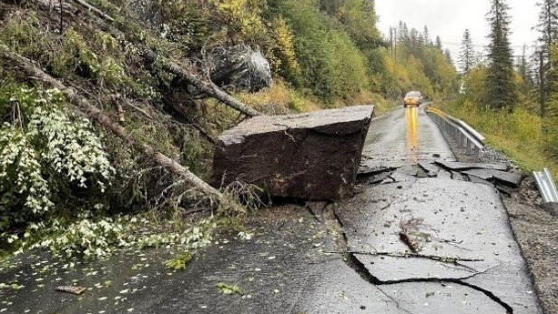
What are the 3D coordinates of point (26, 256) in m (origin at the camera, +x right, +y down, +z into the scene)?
(-3.43, 1.35, 6.10)

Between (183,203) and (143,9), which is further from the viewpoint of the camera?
(143,9)

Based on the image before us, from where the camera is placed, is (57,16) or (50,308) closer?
(50,308)

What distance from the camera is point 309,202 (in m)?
7.64

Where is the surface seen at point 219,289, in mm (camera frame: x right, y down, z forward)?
(-615, 1382, 4648)

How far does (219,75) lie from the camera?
1320 centimetres

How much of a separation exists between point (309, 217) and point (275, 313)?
311 centimetres

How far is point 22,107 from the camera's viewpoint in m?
6.58

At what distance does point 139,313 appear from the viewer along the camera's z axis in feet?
13.8

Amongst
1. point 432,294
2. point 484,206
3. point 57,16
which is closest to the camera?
point 432,294

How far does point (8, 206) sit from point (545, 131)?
2273 cm

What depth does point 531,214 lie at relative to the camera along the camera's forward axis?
6.89 metres

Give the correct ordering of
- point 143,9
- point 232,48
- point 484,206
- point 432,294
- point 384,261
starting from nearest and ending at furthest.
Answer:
point 432,294 < point 384,261 < point 484,206 < point 143,9 < point 232,48

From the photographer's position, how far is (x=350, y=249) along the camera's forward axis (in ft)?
18.5

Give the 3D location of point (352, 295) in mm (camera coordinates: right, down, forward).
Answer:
(728, 1365, 4403)

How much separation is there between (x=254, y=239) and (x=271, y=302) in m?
1.99

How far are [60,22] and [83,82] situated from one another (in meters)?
1.20

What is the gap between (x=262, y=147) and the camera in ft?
24.8

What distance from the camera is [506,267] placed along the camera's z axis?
4835mm

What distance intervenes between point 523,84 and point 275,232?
6331 centimetres

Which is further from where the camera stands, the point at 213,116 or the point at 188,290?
the point at 213,116

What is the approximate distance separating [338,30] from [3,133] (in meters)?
41.4

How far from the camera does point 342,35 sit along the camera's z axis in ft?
145
